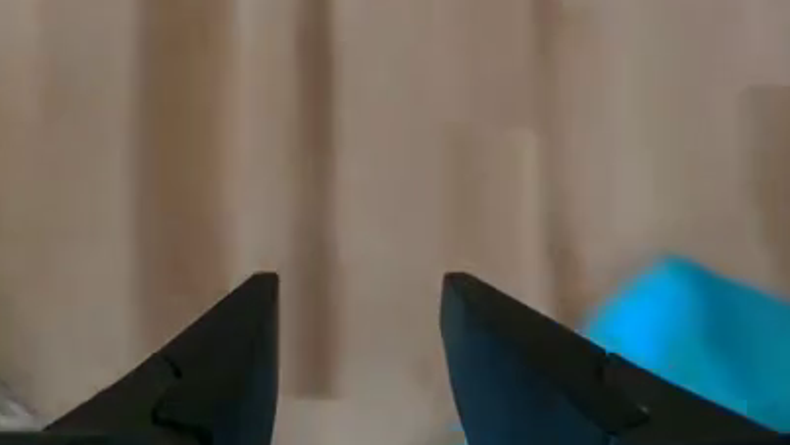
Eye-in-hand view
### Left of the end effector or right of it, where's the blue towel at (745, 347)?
Right, as far as I can tell.

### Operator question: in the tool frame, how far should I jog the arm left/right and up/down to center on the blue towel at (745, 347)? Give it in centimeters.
You'd move 17.1 centimeters right and 9.5 centimeters down.

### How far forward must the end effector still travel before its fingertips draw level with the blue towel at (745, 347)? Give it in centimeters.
Approx. 12.9 centimeters.

